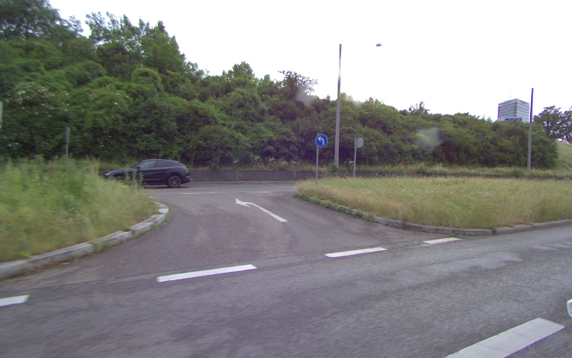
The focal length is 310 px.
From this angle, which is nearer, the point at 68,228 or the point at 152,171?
the point at 68,228

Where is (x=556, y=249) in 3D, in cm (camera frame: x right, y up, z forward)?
(603, -150, 681)

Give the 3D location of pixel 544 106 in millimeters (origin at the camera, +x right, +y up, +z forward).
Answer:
(61223, 16400, 72652)

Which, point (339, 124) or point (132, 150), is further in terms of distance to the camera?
point (339, 124)

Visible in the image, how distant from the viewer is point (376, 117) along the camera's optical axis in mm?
35368

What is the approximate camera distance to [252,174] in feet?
78.7

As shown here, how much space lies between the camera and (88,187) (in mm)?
8032

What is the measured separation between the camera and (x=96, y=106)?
20.5m

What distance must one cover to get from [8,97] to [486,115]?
6408 cm

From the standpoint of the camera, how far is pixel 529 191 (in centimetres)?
1183

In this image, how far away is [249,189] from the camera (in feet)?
52.2

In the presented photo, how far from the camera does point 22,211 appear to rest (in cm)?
542

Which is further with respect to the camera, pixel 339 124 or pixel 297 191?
pixel 339 124

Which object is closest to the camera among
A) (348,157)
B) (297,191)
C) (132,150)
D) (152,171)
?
(297,191)

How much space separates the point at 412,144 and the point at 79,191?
33.2m

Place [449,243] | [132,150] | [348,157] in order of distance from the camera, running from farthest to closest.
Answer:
[348,157]
[132,150]
[449,243]

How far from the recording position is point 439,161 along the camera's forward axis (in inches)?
1433

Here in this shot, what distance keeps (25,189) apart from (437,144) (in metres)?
38.0

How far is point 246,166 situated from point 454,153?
27252mm

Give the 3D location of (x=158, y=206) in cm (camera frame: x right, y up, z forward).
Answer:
(-385, -80, 926)

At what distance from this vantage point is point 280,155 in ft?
87.0

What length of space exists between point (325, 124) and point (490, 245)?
24800 millimetres

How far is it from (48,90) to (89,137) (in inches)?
144
